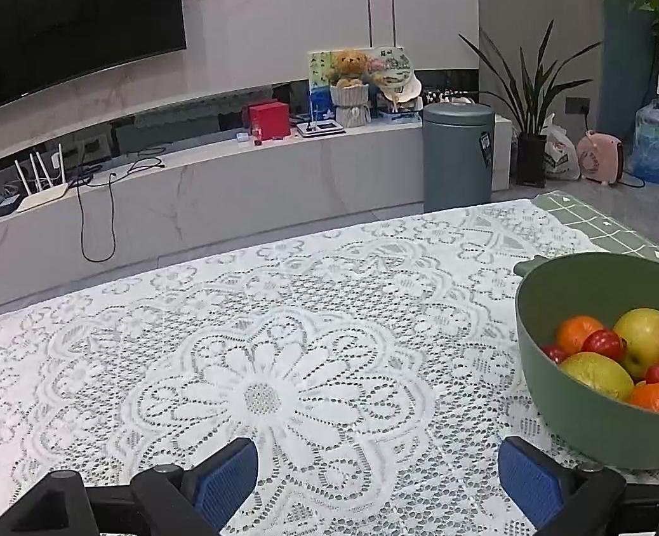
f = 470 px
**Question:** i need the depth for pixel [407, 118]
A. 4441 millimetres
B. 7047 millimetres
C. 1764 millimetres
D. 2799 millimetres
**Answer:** C

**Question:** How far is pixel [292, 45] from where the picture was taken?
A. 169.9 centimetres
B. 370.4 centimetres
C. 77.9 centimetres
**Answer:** A

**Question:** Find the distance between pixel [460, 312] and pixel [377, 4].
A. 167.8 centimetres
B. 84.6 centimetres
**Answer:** A

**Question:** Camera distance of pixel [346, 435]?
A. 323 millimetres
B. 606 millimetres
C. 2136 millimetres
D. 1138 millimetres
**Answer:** A

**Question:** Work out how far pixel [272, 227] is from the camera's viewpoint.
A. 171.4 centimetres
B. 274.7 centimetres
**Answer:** A

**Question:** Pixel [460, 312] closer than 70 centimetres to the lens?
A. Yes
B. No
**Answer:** A

